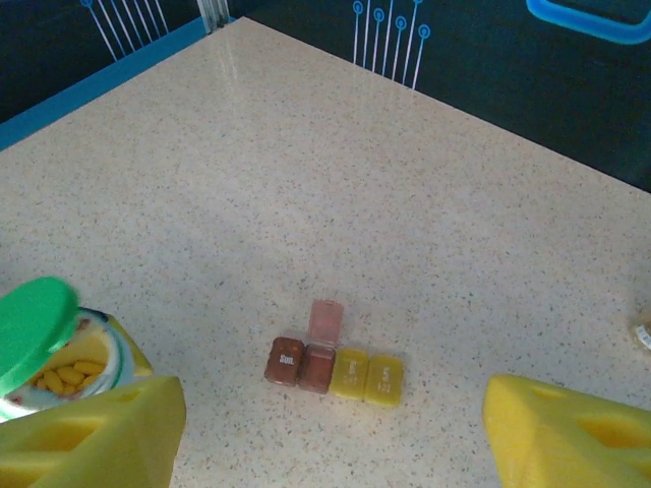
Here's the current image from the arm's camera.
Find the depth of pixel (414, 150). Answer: 520 mm
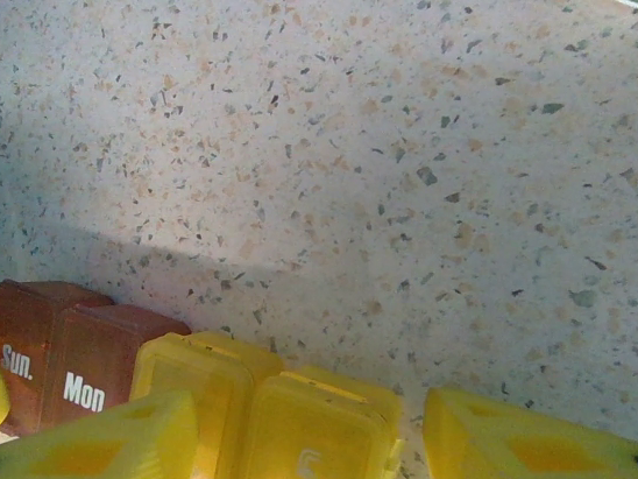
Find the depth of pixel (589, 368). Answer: 91 mm
